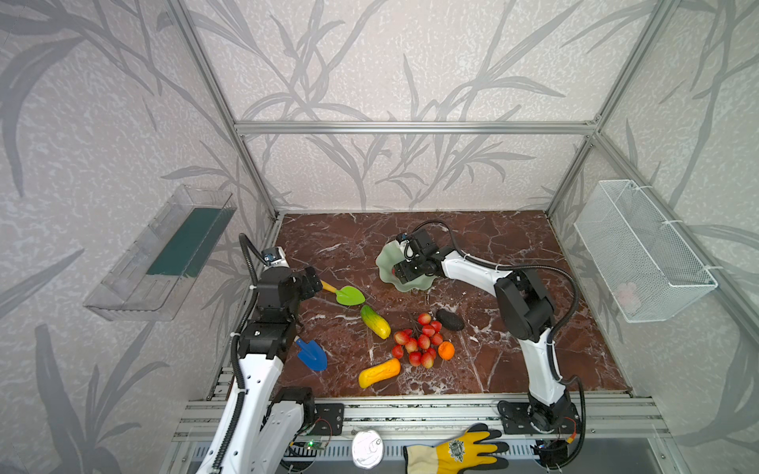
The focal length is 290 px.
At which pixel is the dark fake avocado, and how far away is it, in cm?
(451, 320), 88.3 cm
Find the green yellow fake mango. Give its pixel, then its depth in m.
(376, 323), 0.882 m
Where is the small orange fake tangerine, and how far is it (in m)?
(446, 350), 0.835 m
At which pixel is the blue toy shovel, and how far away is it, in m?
(311, 352), 0.857 m
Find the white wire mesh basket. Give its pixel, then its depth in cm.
(661, 282), 61.3 cm
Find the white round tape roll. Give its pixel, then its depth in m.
(368, 447), 0.671 m
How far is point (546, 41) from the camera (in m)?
0.800
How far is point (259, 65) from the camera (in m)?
0.833
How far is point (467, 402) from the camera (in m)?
0.793
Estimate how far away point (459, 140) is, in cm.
103.1
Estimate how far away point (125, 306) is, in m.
0.609
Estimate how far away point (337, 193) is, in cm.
121.0
